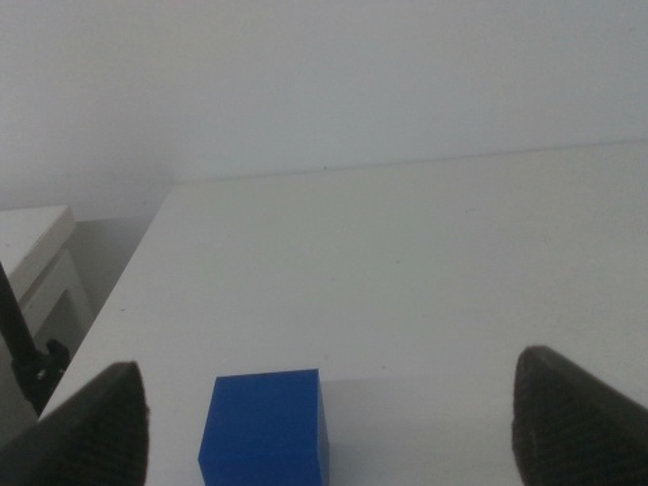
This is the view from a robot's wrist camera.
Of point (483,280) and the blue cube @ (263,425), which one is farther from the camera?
point (483,280)

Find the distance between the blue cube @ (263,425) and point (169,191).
17 in

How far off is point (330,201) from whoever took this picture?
23 in

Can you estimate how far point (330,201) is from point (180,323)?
8 in

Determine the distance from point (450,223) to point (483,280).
4 in

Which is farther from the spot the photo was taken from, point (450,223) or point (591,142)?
point (591,142)

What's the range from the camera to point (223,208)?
24 in

